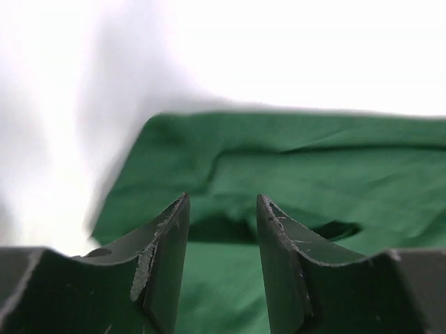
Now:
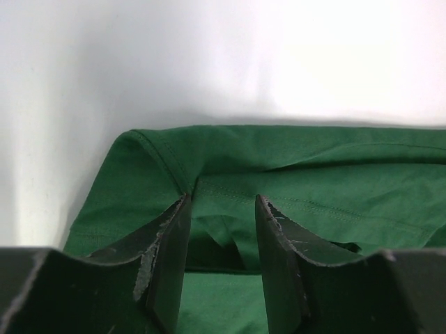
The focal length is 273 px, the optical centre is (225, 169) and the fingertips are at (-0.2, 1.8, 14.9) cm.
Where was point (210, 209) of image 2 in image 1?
[227, 185]
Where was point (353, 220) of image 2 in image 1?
[356, 201]
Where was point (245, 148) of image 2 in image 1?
[259, 131]
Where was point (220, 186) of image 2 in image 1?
[235, 165]
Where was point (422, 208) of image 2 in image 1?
[421, 192]
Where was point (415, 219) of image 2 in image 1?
[414, 203]
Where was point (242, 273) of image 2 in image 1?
[253, 245]
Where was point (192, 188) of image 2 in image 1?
[212, 165]
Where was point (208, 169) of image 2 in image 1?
[225, 149]
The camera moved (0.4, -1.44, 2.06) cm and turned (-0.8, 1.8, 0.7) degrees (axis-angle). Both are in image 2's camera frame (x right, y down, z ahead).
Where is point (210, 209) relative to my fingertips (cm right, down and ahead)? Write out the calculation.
Same point in image 1: (227, 185)
Lens distortion: small
Corrected for the turn = (227, 185) rotated by (0.8, -1.8, -0.7) degrees = (219, 181)
Disparity in y = 181 - 209 = -28 px
Pixels from centre = 181 - 169 = 12 px
Depth = (focal length · move down - pixels from centre · move ahead) / disparity = (273 · (-1.44) - 12 · 2.06) / (-28) = (-393.12 - 24.72) / (-28) = -417.84 / (-28) = 14.9 cm
Right of the camera = (x - centre x) · depth / focal length = (210 - 225) · 14.9 / 273 = -0.8 cm
Down from the camera = (y - centre y) · depth / focal length = (209 - 169) · 14.9 / 273 = 2.2 cm
Offset = (right, down, depth) - fingertips = (-0.8, 2.2, 14.9) - (-0.2, 1.8, 14.9) = (-0.6, 0.4, 0.0) cm
Between the fingers? yes
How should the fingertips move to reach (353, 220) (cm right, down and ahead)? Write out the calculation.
Same point in image 1: (356, 201)
Lens distortion: small
Corrected for the turn = (356, 201) rotated by (0.8, -1.8, -0.7) degrees = (346, 195)
Disparity in y = 195 - 220 = -25 px
Pixels from centre = 195 - 169 = 26 px
Depth = (focal length · move down - pixels from centre · move ahead) / disparity = (273 · (-1.44) - 26 · 2.06) / (-25) = (-393.12 - 53.56) / (-25) = -446.68 / (-25) = 17.9 cm
Right of the camera = (x - centre x) · depth / focal length = (353 - 225) · 17.9 / 273 = 8.4 cm
Down from the camera = (y - centre y) · depth / focal length = (220 - 169) · 17.9 / 273 = 3.3 cm
Offset = (right, down, depth) - fingertips = (8.4, 3.3, 17.9) - (-0.2, 1.8, 14.9) = (8.6, 1.5, 3.0) cm
Between the fingers? no
